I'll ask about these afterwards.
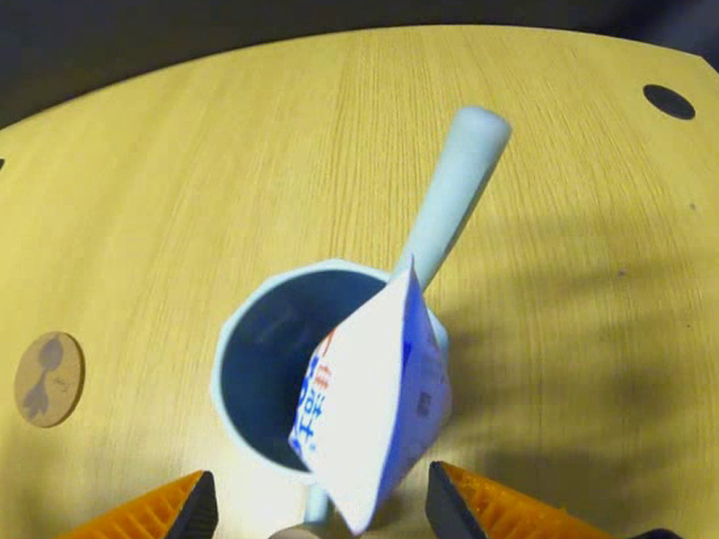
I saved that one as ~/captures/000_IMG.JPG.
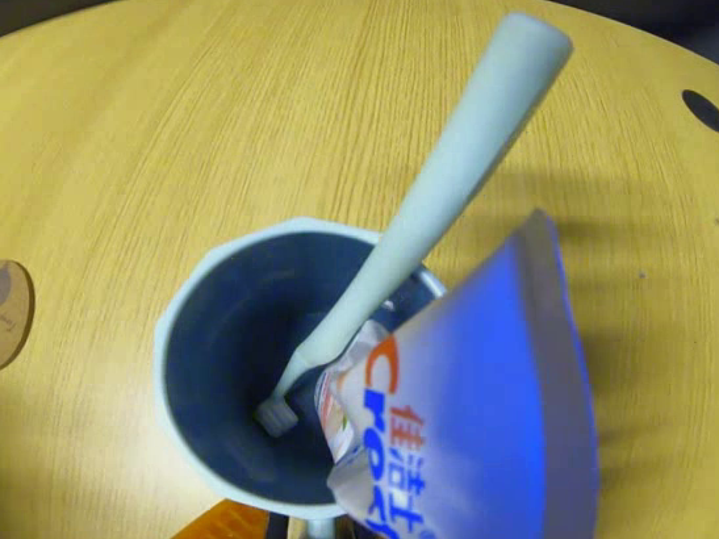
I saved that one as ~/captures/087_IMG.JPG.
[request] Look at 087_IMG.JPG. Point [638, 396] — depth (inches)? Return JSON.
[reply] {"result_in": 6.9}
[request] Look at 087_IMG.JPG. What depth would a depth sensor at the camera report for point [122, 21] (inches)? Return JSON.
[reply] {"result_in": 12.4}
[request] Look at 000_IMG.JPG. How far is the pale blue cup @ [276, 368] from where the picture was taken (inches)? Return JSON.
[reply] {"result_in": 6.3}
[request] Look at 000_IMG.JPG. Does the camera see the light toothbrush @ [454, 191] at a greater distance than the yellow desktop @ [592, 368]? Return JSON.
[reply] {"result": false}
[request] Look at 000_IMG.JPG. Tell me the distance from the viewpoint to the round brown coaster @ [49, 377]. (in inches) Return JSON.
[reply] {"result_in": 9.4}
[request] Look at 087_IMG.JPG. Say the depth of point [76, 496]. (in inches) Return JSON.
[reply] {"result_in": 6.3}
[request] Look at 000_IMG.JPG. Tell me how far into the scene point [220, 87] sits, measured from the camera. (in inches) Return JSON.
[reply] {"result_in": 15.2}
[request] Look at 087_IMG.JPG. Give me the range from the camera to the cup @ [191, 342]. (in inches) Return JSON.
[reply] {"result_in": 4.1}
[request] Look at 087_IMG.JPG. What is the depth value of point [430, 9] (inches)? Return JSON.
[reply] {"result_in": 11.5}
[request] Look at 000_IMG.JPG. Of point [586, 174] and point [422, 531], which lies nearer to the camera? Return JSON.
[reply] {"result": "point [422, 531]"}
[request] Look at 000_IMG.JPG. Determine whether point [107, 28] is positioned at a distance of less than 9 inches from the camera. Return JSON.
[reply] {"result": false}
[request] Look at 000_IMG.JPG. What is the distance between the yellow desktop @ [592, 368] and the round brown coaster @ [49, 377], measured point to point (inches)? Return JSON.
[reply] {"result_in": 14.1}
